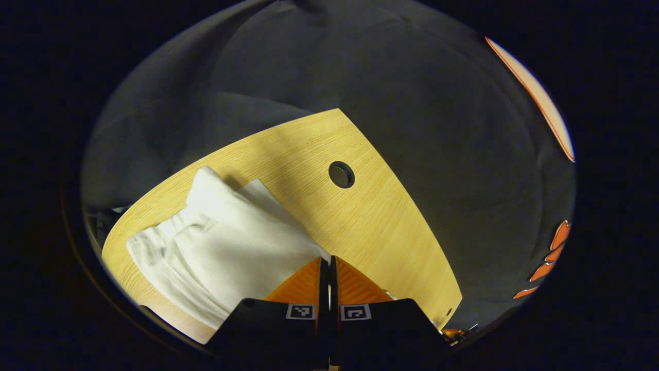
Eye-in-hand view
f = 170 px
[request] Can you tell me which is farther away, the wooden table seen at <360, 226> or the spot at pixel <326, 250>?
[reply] The wooden table seen at <360, 226> lies farther out.
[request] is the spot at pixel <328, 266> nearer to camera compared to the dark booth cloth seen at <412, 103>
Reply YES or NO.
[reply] YES
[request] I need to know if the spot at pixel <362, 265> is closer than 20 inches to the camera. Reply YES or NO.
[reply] YES
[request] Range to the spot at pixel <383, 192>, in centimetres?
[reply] The spot at pixel <383, 192> sits about 37.1 centimetres away.
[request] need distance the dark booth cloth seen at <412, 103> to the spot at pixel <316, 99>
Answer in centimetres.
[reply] It comes to 23.2 centimetres.
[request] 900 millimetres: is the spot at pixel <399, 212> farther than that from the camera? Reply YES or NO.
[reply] NO
